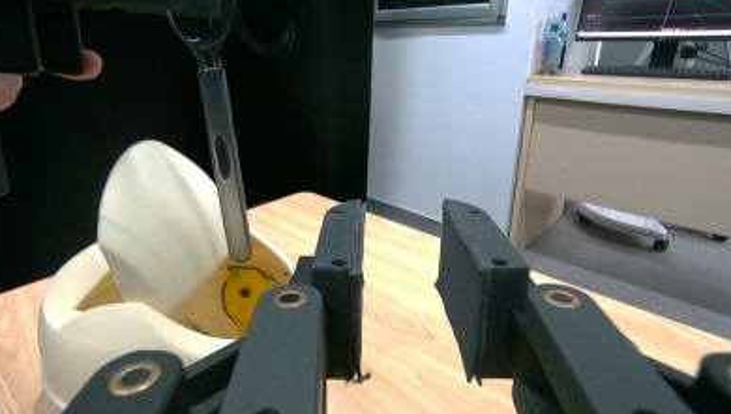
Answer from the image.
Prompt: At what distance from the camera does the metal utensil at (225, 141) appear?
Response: 174 millimeters

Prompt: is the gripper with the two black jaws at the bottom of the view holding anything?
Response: no, its jaws are open with nothing between them.

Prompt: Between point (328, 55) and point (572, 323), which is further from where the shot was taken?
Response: point (328, 55)

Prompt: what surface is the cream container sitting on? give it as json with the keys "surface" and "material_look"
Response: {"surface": "table", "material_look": "light wood"}

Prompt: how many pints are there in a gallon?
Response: 8 pints

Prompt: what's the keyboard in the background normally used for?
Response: it's used for typing and entering commands on a computer.

